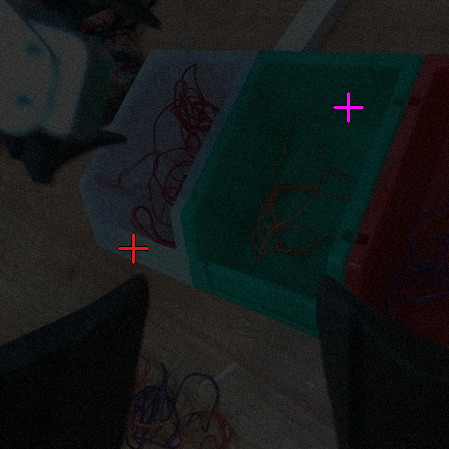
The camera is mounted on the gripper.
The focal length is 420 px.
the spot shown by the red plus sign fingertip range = 8.9 in.
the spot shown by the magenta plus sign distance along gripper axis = 7.8 in.
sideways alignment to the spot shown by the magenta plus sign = 3.1 in right.
